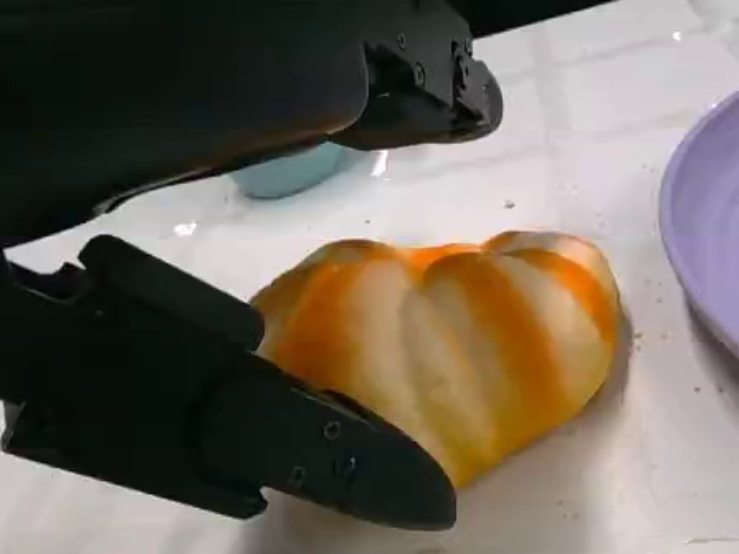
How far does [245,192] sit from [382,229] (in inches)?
4.14

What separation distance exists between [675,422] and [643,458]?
1.4 centimetres

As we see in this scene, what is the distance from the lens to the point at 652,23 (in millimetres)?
374

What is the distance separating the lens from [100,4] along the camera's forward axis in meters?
0.06

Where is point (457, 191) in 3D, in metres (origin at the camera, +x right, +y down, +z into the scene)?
(0.039, -0.038, 0.289)

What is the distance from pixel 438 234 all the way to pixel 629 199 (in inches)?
2.88

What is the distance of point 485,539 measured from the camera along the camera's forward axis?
15.1cm

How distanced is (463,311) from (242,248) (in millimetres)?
178

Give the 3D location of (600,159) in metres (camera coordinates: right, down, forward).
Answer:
(0.096, -0.049, 0.271)

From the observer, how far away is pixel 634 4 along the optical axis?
41.1 cm

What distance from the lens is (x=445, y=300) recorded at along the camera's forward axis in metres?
0.15

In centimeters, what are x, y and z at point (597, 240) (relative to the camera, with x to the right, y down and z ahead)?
(8.0, -1.3, 22.7)

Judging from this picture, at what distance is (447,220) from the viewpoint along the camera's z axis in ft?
0.89

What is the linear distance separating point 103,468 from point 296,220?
233mm

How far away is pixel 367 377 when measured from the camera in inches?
5.48

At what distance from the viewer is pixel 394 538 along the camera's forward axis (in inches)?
6.25

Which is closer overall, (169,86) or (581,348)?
(169,86)

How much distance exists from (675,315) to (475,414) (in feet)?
0.26

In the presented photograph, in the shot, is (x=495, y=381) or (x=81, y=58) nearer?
(x=81, y=58)

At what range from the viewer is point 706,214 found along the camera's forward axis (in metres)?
0.19

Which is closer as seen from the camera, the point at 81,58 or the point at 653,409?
the point at 81,58
